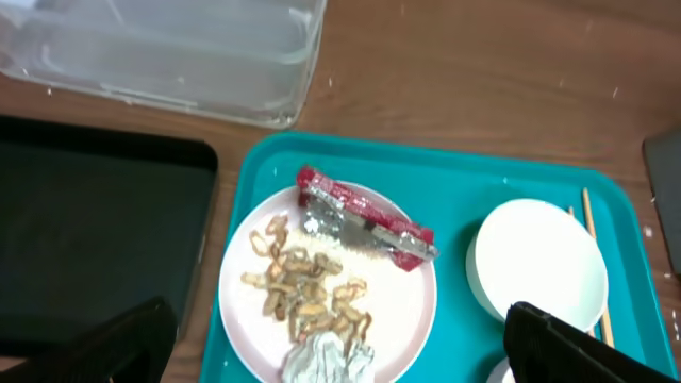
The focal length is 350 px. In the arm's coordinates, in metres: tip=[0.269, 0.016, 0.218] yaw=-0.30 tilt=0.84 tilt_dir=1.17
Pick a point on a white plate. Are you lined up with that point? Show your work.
White plate: pixel (400, 299)
Where the gripper would land if it went straight down: (310, 324)
Offset right in the image ≈ 0.081 m
Offset up in the image ≈ 0.022 m
Image right, in the arm's axes = (cos(yaw), sin(yaw)) = (cos(-0.30), sin(-0.30)) = (0.955, -0.296)
Image up, in the arm's axes = (-sin(yaw), cos(yaw)) = (0.296, 0.955)
Move = offset right · image right + offset up · image up = 0.081 · (0.955, -0.296) + 0.022 · (0.296, 0.955) = (0.084, -0.003) m
Goal = tip + move = (0.269, 0.016) + (0.084, -0.003) = (0.353, 0.013) m
Length of the move = √(0.084² + (-0.003)²) = 0.084 m
Lined up (within 0.02 m)? 0.084 ≥ 0.02, so no
